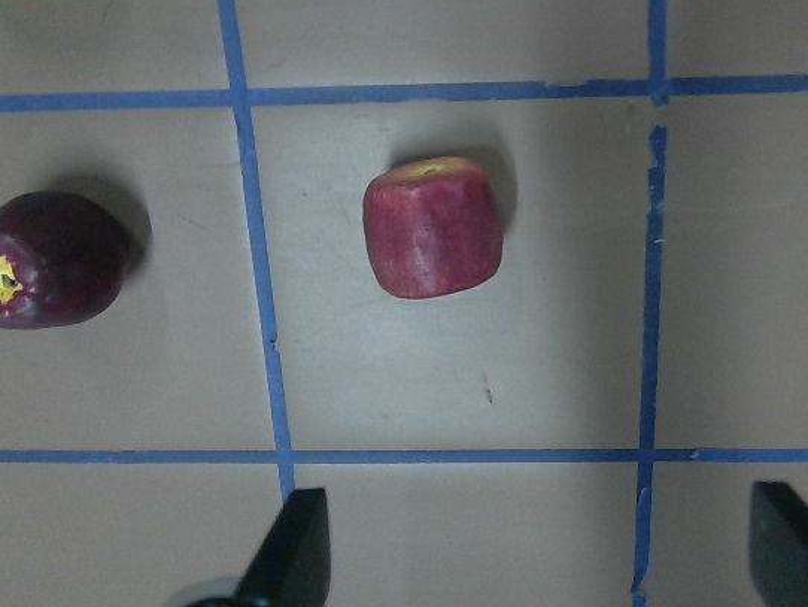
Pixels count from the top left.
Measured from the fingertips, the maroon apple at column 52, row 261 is 31 cm away.
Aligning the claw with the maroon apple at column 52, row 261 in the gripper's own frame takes 24 cm left and 3 cm up.
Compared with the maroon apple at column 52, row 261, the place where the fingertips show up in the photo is lower.
